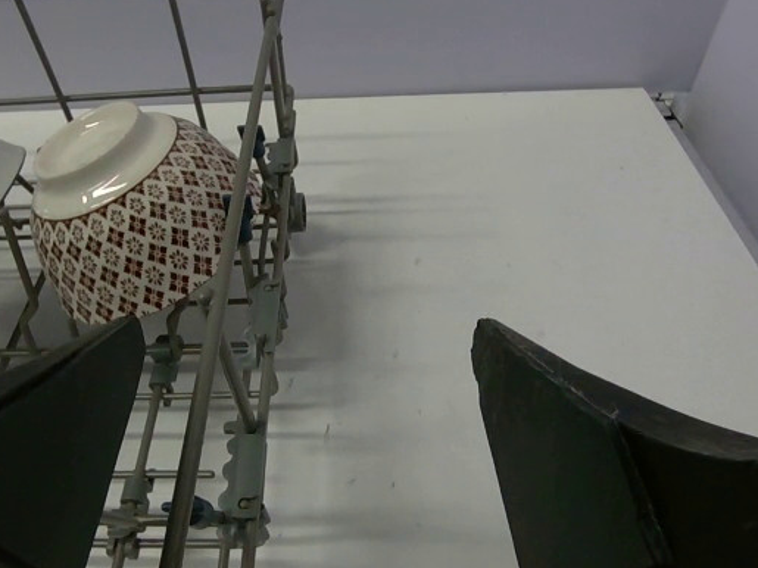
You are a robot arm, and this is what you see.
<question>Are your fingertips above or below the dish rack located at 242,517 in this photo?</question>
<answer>Above.</answer>
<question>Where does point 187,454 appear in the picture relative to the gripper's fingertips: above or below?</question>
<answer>Below.</answer>
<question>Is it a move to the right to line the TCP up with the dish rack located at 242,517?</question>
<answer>No.</answer>
